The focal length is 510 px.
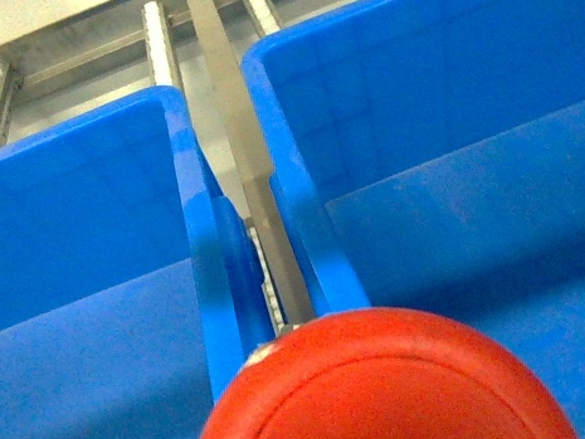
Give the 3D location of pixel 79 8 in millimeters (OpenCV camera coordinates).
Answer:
(-362, -359, 899)

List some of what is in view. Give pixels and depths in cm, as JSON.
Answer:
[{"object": "metal rail", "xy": [240, 147], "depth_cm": 50.4}, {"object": "blue box", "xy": [491, 133], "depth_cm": 44.6}]

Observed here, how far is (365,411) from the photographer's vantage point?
0.213ft

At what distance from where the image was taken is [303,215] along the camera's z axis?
0.767 ft

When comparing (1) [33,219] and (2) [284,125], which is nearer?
(2) [284,125]

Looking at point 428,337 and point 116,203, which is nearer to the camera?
point 428,337

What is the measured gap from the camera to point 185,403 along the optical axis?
0.362 metres

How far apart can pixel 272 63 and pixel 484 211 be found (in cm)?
20.2

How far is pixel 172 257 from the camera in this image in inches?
17.35

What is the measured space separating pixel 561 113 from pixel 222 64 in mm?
393

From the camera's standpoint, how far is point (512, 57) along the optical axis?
0.394m

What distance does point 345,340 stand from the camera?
0.228 ft

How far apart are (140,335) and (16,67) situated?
0.716 m

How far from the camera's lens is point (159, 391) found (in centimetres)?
37.4

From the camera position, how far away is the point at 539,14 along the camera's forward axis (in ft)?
1.228

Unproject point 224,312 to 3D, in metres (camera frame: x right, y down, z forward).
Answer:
(-0.028, 0.039, 0.211)

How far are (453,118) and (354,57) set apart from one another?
114 mm
